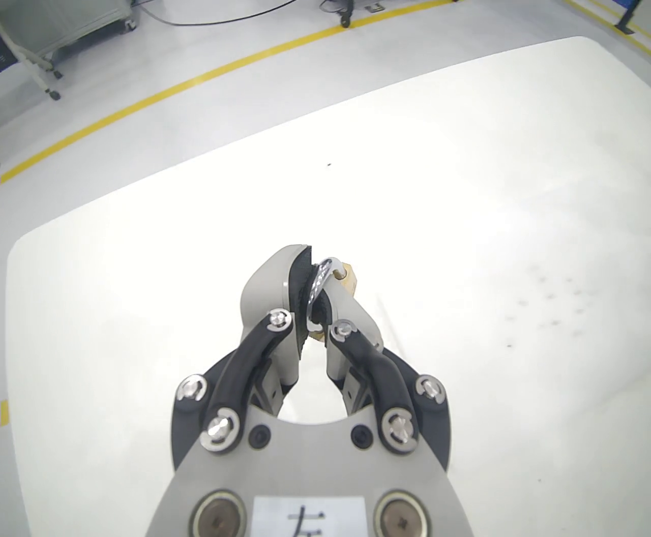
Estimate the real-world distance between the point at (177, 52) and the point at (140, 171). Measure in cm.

103

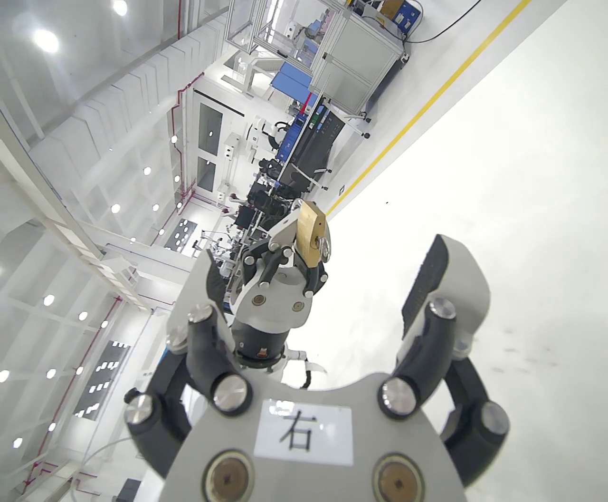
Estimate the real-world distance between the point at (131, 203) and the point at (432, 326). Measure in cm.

762

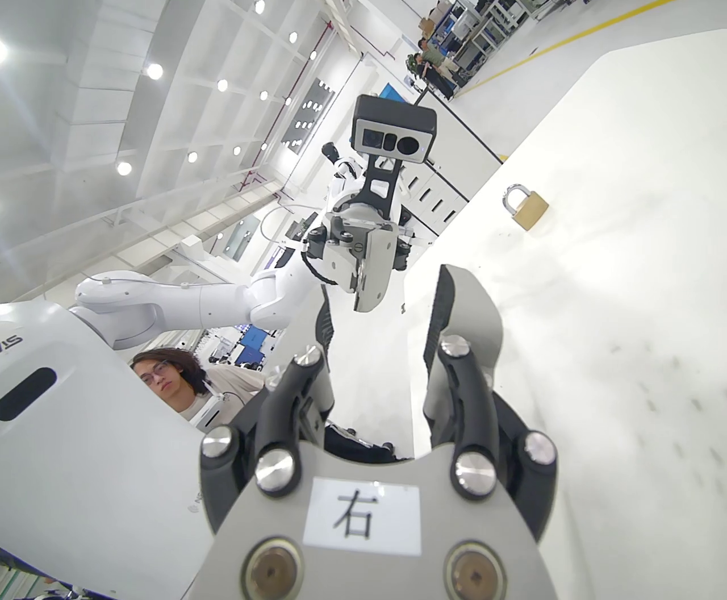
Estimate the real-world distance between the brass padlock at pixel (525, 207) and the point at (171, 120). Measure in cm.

462

